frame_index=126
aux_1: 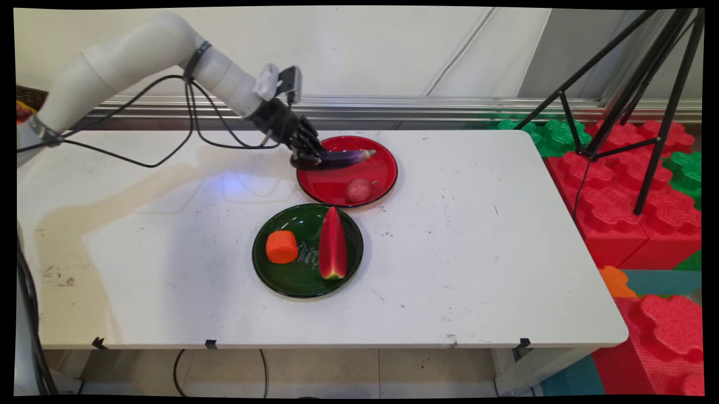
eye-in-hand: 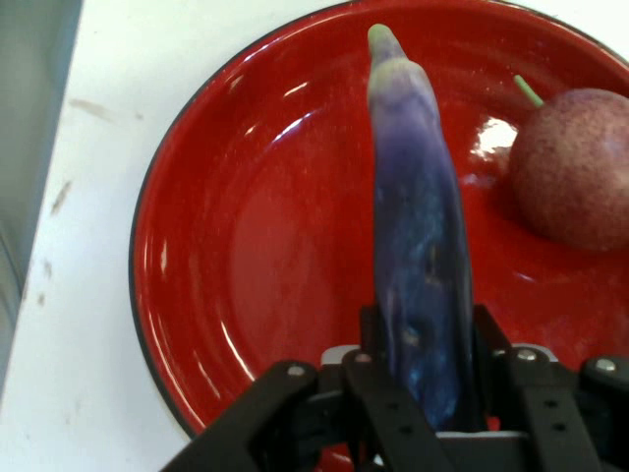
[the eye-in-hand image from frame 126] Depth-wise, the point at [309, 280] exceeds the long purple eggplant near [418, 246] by 4.7 inches.
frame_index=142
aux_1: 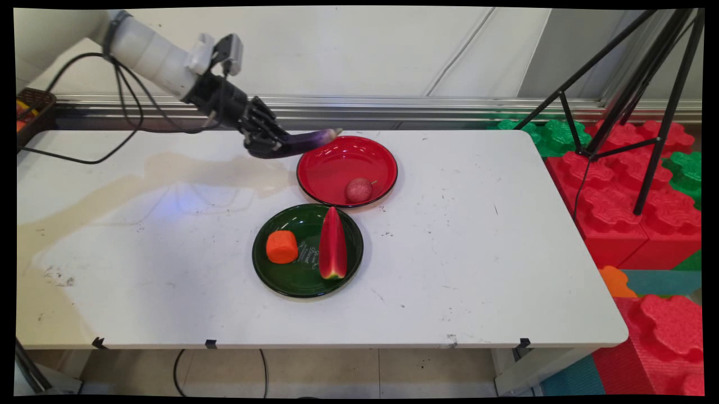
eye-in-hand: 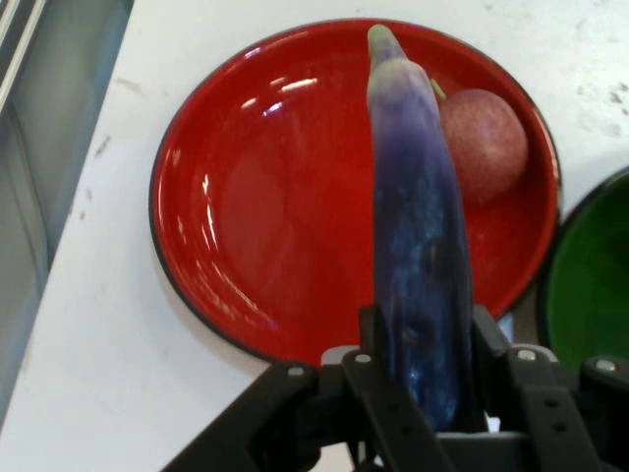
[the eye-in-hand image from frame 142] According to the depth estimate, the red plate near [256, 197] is 15.4 inches from the camera.
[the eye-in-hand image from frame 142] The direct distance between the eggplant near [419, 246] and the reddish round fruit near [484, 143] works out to 7.6 inches.
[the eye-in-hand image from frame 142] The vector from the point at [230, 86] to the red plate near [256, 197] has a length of 3.1 inches.
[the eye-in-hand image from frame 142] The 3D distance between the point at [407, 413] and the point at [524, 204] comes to 10.9 inches.
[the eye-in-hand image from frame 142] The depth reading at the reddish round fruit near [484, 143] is 13.0 inches.
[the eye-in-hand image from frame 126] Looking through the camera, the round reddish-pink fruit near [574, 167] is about 9.0 inches away.
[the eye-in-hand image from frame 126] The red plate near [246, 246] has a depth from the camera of 11.3 inches.
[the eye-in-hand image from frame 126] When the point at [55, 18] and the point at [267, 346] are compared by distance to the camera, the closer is the point at [267, 346].
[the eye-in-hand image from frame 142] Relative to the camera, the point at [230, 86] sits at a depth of 15.9 inches.
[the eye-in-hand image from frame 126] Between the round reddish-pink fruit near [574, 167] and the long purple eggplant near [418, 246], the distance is 4.1 inches.
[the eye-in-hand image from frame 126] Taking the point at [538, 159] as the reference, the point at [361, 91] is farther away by 2.7 inches.
